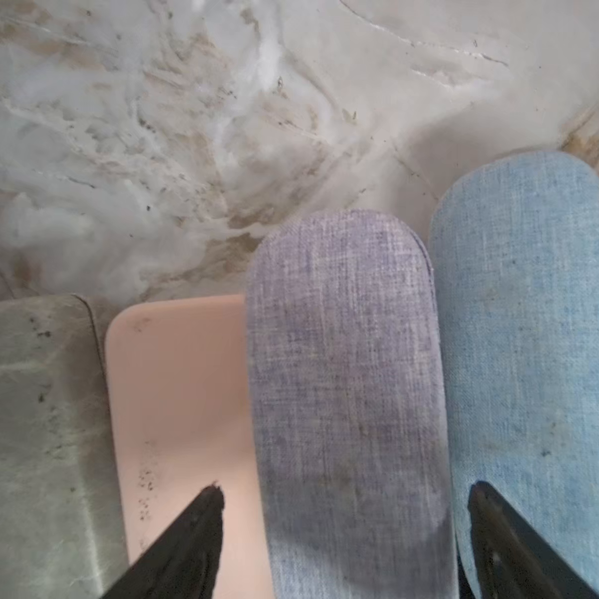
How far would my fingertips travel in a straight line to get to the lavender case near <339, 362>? 3.8 cm
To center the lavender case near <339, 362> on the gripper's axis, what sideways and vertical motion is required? 0.1 cm left and 3.6 cm up
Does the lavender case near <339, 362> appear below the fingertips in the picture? no
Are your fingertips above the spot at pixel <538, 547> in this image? yes
